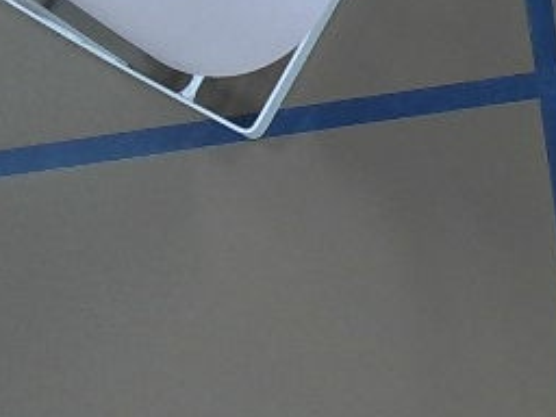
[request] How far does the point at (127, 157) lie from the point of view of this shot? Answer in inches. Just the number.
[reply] 15.4
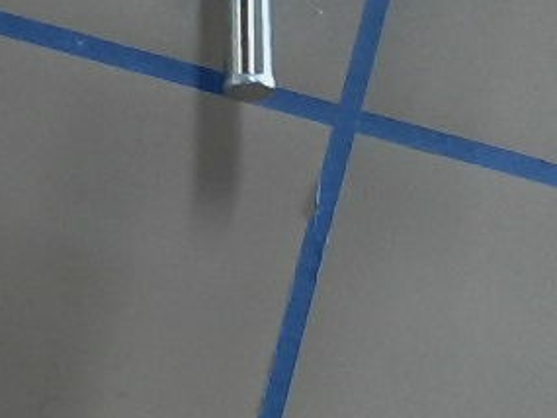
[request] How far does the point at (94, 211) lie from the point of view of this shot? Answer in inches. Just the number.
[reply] 14.7
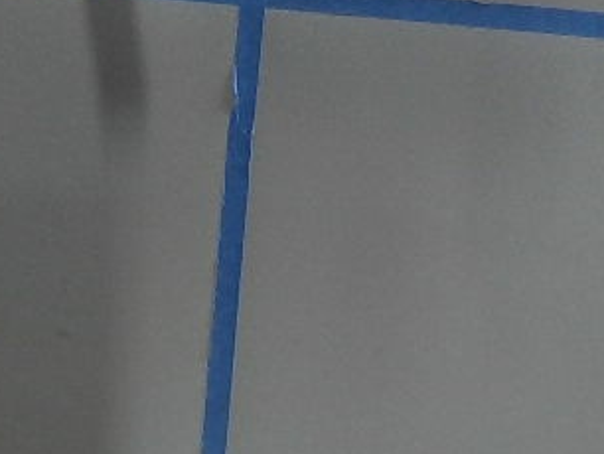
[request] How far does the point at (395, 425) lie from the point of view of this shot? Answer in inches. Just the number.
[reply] 14.0
